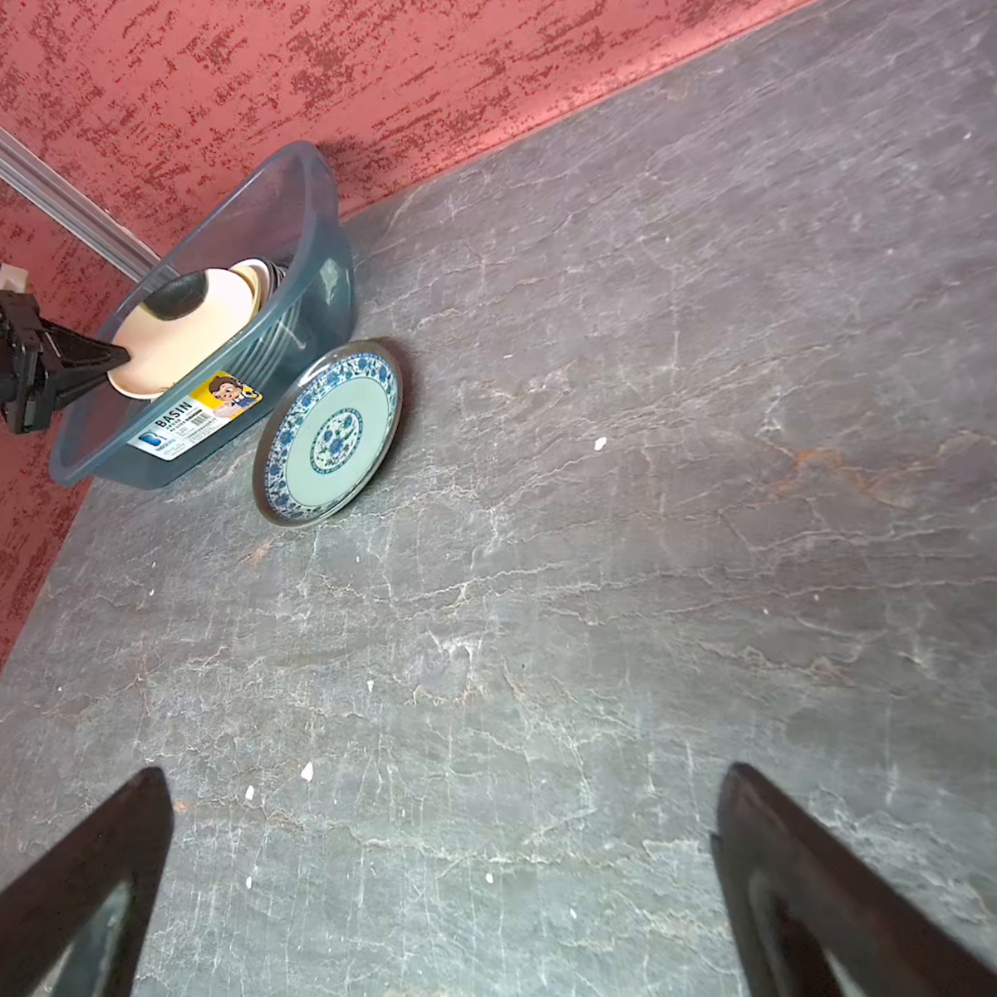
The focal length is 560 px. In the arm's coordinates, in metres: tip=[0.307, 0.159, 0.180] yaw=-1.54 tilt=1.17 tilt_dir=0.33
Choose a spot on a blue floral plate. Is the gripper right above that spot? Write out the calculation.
Blue floral plate: pixel (336, 417)
Going straight down, the gripper lands at: (687, 850)
Offset right in the picture ≈ -0.193 m
Offset up in the picture ≈ 0.284 m
Picture right, in the arm's axes = (cos(yaw), sin(yaw)) = (cos(-1.54), sin(-1.54)) = (0.031, -1.000)
Picture up, in the arm's axes = (-sin(yaw), cos(yaw)) = (1.000, 0.031)
Move = offset right * picture right + offset up * picture up = -0.193 * (0.031, -1.000) + 0.284 * (1.000, 0.031) = (0.278, 0.202) m
New position = tip + move = (0.307, 0.159) + (0.278, 0.202) = (0.585, 0.361) m
Length of the move = sqrt(0.278^2 + 0.202^2) = 0.344 m
Lined up (within 0.02 m)? 0.344 >= 0.02, so no
